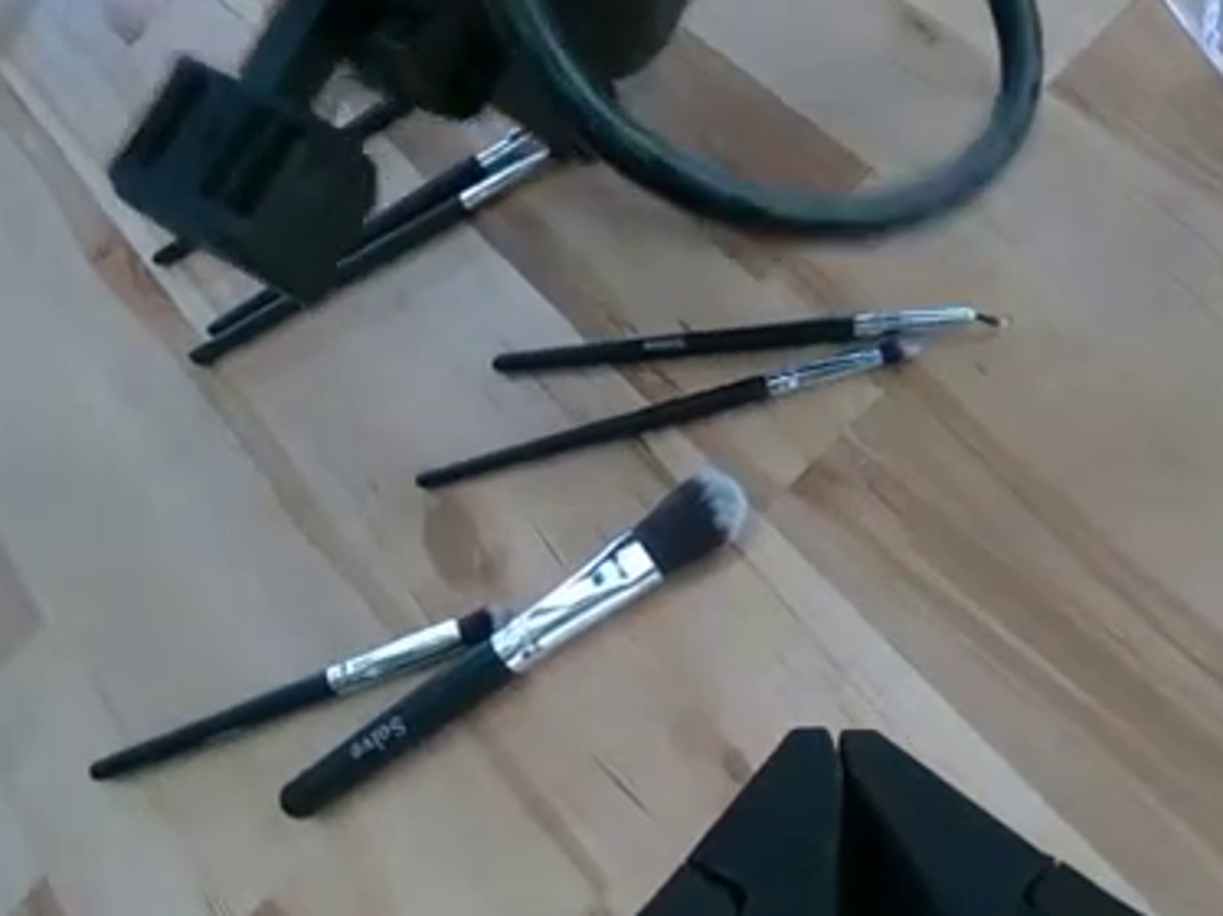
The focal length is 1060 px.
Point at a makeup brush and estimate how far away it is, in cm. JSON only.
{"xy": [688, 525], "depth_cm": 26.3}
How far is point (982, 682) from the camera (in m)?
0.243
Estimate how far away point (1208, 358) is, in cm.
24.7
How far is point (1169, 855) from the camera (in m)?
0.223
